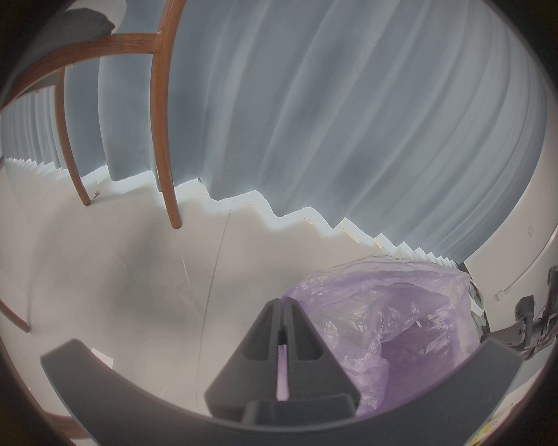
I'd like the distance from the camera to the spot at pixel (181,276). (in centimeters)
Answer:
About 28.3 centimeters.
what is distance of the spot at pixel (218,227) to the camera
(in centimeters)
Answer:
About 40.6 centimeters.
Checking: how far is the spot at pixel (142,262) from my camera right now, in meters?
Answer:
About 0.260 meters.
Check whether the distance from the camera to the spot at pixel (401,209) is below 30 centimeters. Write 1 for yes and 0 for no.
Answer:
0
